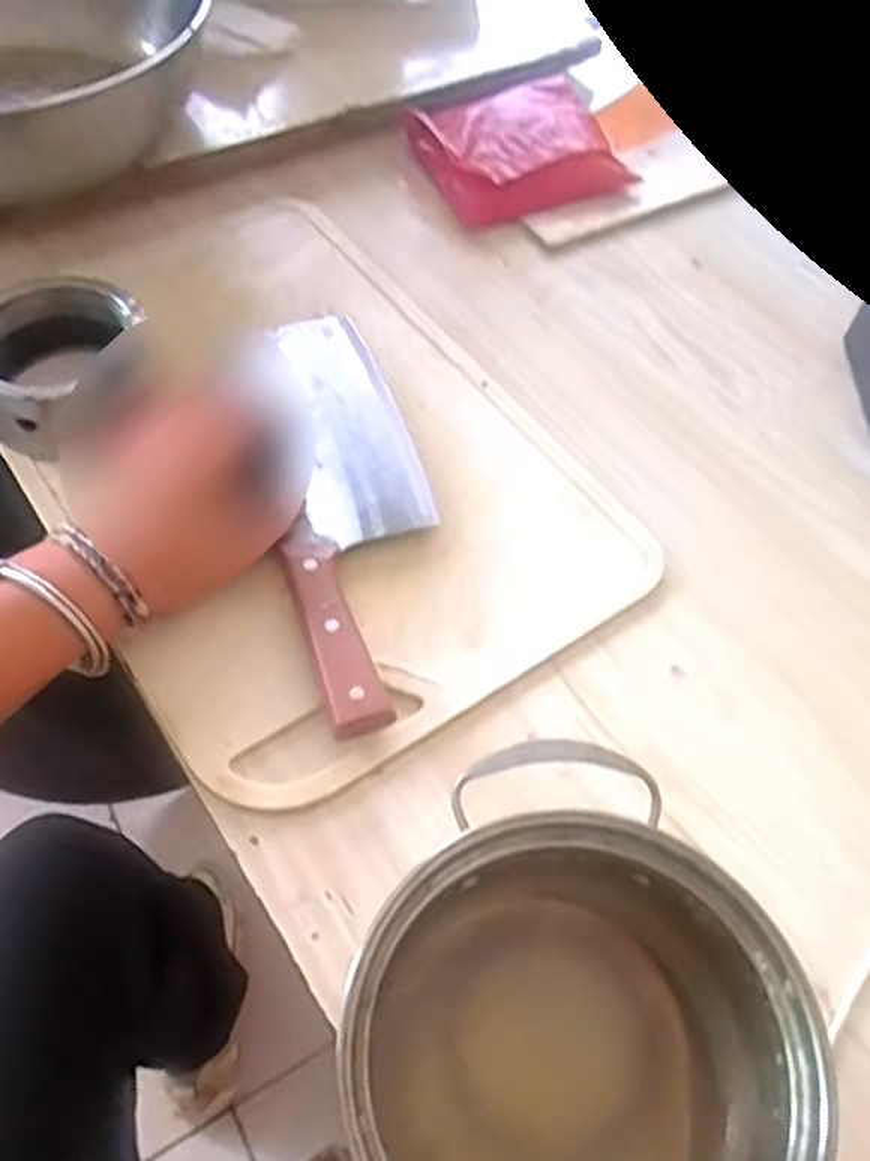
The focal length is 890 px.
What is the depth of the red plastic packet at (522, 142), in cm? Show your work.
Opposite edges: (406, 120), (637, 179)
Physical size ~ 18.6 cm
Apparent size = sqrt((637 - 406)**2 + (179 - 120)**2) = 238 px
Depth = focal length * physical size / apparent size = 890 * 18.6 / 238 = 69.6 cm
